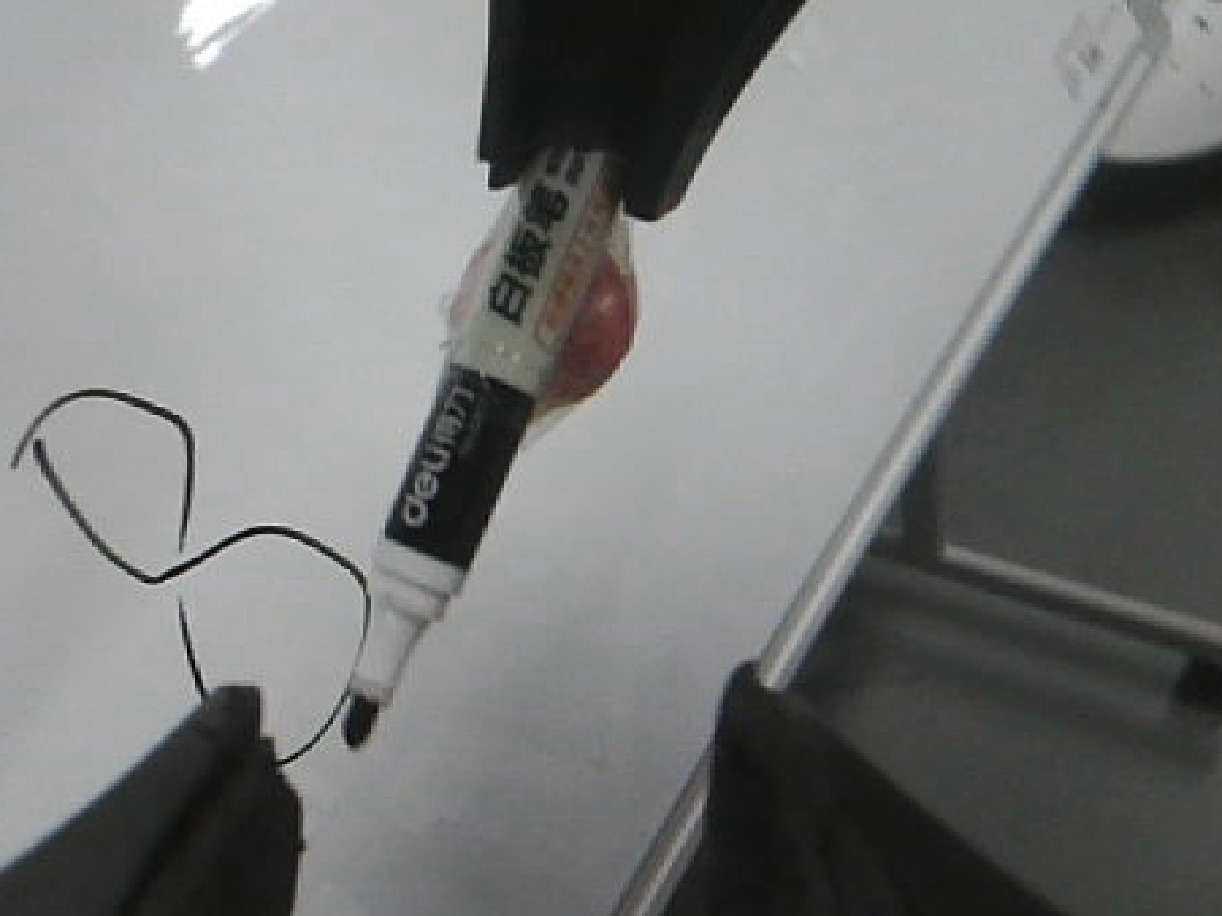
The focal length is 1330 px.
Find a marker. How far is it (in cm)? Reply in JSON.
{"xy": [513, 326], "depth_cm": 19.5}
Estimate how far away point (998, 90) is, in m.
0.62
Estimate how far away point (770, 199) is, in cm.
52.3
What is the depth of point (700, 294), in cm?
50.0
